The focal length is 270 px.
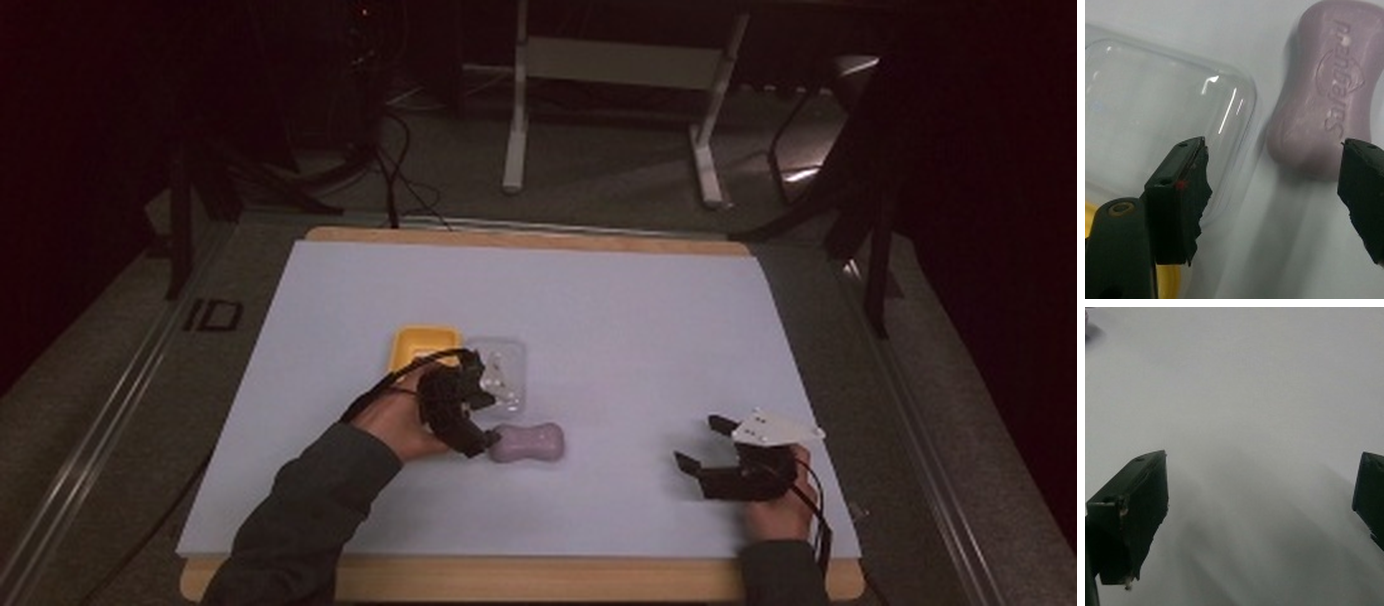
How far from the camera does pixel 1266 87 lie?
0.163 metres

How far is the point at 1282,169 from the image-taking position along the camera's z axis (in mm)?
155

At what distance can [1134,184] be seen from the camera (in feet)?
0.559

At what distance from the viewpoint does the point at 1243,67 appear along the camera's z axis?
16.8 cm

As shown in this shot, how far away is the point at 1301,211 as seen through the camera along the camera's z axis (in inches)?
5.90

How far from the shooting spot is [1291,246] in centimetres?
14.8

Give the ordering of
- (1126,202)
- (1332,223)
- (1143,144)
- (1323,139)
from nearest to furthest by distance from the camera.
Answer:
1. (1126,202)
2. (1323,139)
3. (1332,223)
4. (1143,144)

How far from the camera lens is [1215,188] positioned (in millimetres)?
161

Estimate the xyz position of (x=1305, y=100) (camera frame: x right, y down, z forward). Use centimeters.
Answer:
(3.3, -2.3, 12.7)

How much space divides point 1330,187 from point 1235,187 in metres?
0.053

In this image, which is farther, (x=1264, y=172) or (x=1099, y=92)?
(x=1099, y=92)

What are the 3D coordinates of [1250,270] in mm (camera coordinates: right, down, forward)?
(9, 67, 151)

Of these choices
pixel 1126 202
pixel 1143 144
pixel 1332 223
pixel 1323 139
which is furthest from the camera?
pixel 1143 144

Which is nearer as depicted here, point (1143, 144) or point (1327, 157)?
point (1327, 157)

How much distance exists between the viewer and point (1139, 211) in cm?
6.8

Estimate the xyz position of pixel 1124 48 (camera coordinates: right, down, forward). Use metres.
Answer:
(-0.072, -0.067, 0.185)

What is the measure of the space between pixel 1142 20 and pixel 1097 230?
16.5 cm

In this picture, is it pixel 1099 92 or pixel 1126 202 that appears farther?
pixel 1099 92

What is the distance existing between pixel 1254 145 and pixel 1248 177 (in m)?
0.019

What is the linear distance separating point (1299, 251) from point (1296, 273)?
12 mm

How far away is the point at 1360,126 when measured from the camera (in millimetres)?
122

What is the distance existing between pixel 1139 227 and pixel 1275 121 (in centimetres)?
8.8

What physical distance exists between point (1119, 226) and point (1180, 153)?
33 mm
